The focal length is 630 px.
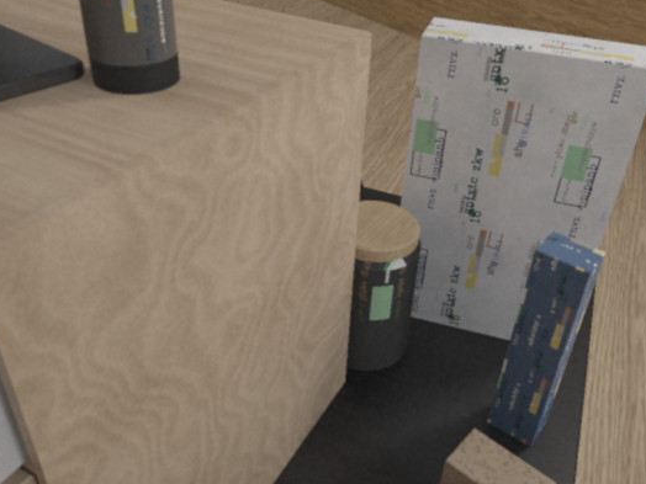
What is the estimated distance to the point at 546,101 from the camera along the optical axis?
51.3 centimetres

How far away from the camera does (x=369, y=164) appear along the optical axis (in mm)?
2332

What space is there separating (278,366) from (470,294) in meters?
0.270

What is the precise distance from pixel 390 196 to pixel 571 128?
39.4 centimetres

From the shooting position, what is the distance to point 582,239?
57.2 cm

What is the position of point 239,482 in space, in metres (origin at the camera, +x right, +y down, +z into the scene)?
(-0.059, 0.172, 0.459)

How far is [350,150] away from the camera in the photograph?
445 mm

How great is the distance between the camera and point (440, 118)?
1.810 ft

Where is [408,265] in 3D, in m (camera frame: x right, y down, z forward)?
(0.076, 0.021, 0.554)

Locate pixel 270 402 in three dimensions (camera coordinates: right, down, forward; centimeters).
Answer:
(-3.8, 11.6, 46.2)

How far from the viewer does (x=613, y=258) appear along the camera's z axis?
6.239ft

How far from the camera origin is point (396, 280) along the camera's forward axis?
0.555m

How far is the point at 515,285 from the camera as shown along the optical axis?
2.044 ft

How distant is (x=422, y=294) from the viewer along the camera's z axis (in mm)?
668
